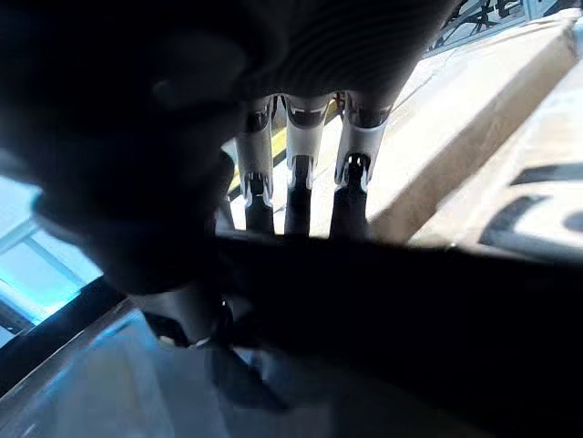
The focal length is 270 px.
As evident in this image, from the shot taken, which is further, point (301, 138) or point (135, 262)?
point (301, 138)

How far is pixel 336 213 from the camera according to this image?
11.6 cm

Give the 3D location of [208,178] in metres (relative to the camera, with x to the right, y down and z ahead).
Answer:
(-0.017, -0.011, 0.061)

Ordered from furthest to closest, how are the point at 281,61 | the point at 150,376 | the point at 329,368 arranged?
the point at 150,376 → the point at 329,368 → the point at 281,61

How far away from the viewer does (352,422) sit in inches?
2.65

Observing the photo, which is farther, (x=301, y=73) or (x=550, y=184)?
(x=550, y=184)

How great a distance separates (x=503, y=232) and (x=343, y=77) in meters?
0.097

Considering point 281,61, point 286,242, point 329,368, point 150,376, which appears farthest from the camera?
point 150,376

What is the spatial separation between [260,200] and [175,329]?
67mm

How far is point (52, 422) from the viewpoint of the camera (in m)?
0.153

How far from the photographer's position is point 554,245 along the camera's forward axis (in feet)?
0.306

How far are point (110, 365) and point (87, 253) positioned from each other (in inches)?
5.37

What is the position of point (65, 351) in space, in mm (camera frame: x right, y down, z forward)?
(-138, 78, 173)

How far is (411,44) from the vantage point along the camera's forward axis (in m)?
0.060

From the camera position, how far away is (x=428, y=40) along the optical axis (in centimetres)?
6.2

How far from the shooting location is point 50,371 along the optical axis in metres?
0.197

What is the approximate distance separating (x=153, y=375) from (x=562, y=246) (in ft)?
0.577

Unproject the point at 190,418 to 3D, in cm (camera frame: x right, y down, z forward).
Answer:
(-3.4, 7.1, 10.3)

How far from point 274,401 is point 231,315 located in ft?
0.093

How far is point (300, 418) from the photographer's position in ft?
0.250

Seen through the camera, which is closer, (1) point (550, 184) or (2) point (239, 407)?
(2) point (239, 407)

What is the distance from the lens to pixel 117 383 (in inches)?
5.80

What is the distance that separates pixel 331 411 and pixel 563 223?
4.18 inches
